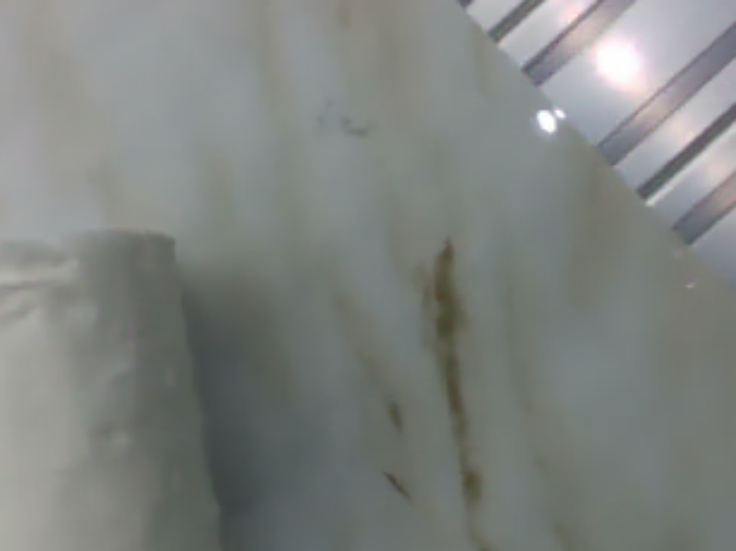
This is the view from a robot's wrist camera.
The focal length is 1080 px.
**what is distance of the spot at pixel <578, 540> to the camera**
39 centimetres

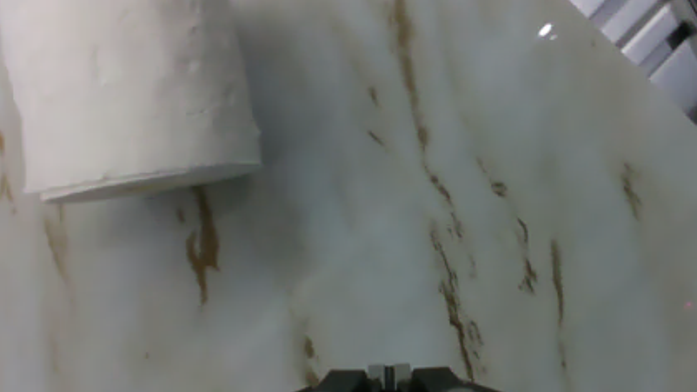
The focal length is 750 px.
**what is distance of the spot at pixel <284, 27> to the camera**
43 centimetres

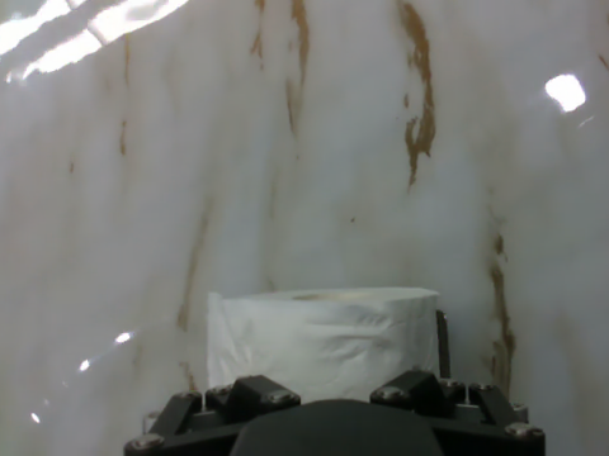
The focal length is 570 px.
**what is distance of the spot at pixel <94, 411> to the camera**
36 centimetres

